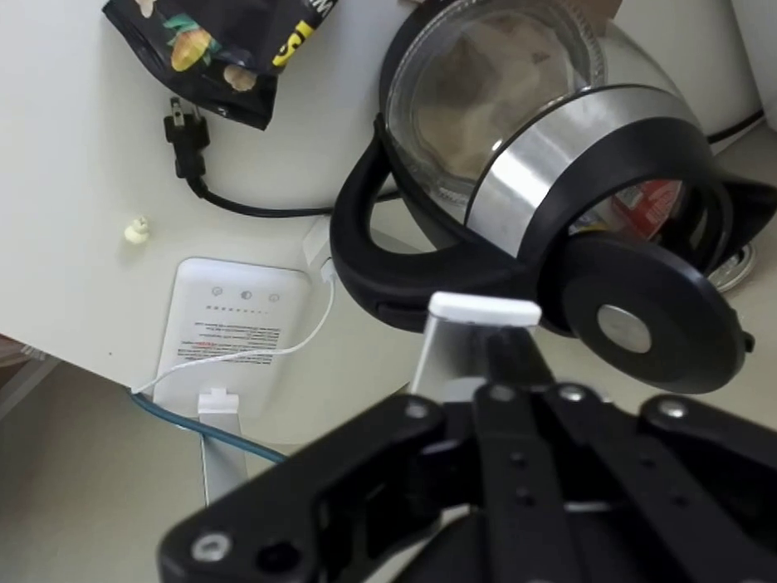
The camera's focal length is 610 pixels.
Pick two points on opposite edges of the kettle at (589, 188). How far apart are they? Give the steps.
Real size ~ 23.6 cm
Opposite edges: (372, 138), (761, 229)
Size in pixels = sqrt((761 - 372)**2 + (229 - 138)**2) = 400 px
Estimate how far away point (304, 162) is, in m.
0.452
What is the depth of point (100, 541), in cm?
91.6
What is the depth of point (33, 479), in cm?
113.8
